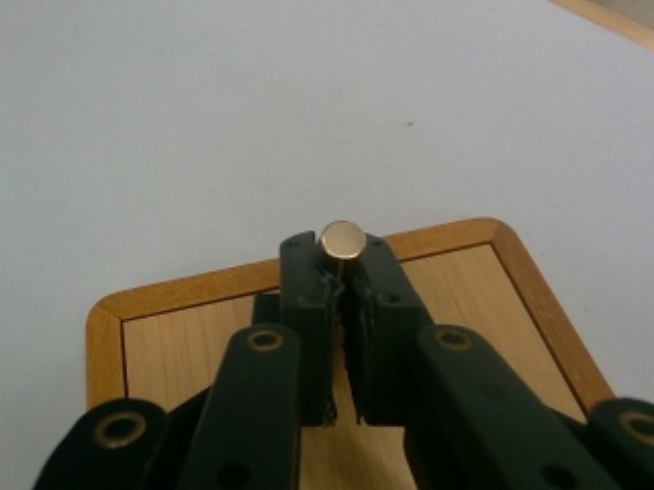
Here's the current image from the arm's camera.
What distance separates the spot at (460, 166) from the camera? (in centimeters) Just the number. 17.5
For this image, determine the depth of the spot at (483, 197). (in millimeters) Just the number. 168
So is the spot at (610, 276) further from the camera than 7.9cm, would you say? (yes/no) Yes.
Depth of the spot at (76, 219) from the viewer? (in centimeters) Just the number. 14.4
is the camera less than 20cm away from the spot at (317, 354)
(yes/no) Yes.
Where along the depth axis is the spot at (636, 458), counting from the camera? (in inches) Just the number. 2.1
